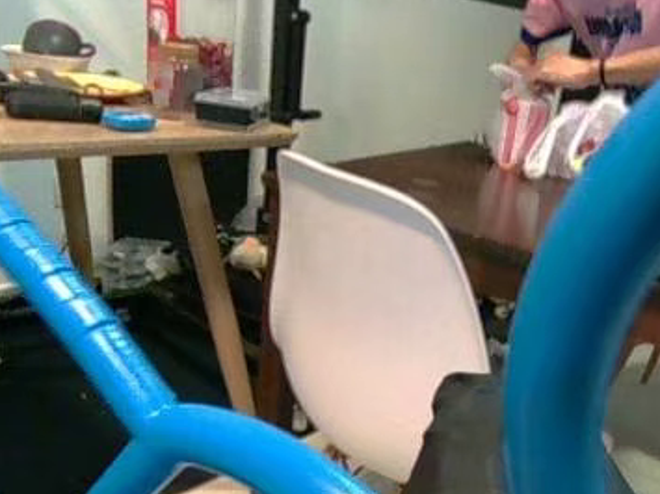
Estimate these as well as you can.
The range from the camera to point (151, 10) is 136.9 cm.
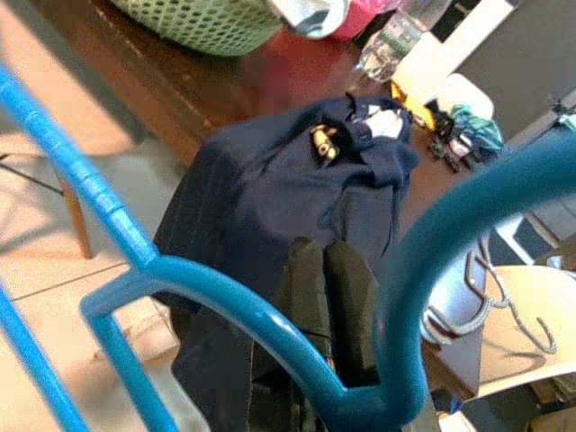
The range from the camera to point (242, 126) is 35.2 cm.
